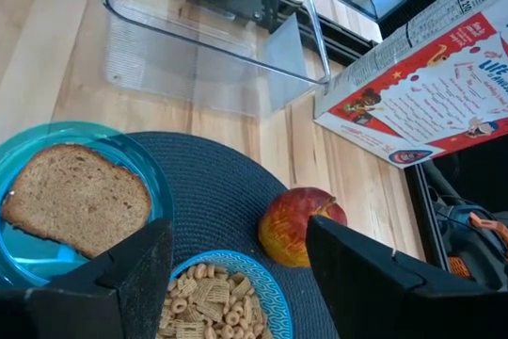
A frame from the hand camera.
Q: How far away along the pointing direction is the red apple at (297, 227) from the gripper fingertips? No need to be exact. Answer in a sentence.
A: Only counting the approach direction, the red apple at (297, 227) is forward of the fingertip plane by 14 centimeters.
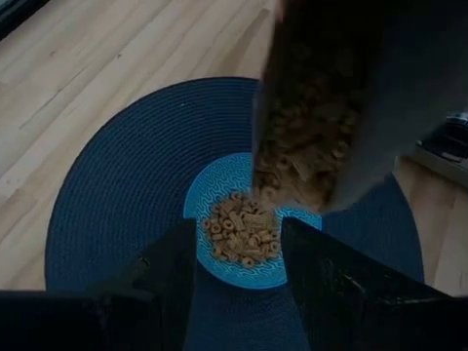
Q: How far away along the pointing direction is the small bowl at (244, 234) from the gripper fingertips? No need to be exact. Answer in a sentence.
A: Only counting the approach direction, the small bowl at (244, 234) is forward of the fingertip plane by 15 centimeters.
